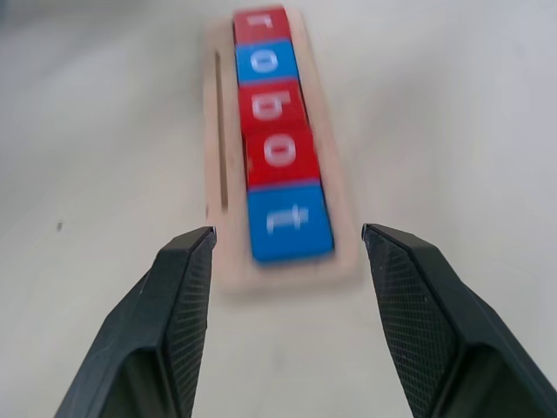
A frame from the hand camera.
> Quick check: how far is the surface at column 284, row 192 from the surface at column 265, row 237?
They're about 2.1 cm apart.
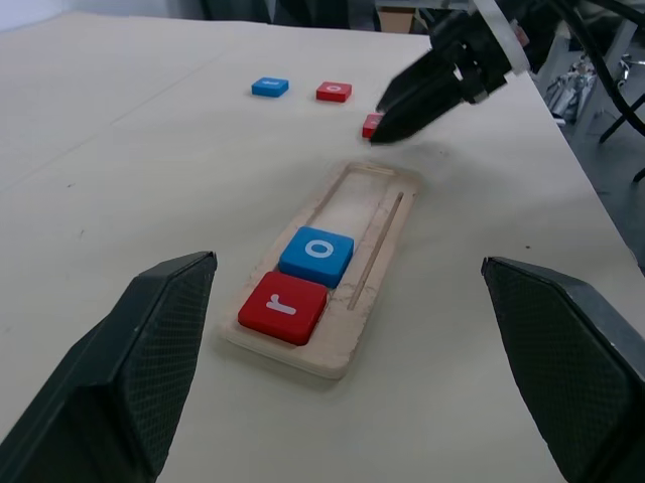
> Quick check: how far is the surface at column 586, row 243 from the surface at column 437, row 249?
They're about 9.8 cm apart.
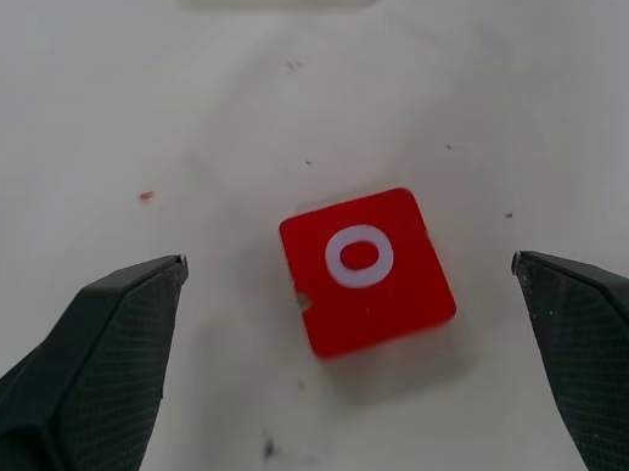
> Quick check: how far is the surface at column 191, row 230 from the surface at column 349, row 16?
They're about 8.4 cm apart.
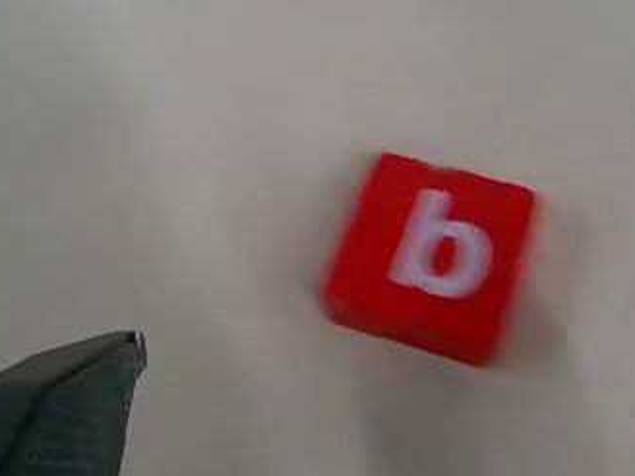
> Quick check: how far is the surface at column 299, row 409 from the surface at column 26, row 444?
They're about 6.0 cm apart.
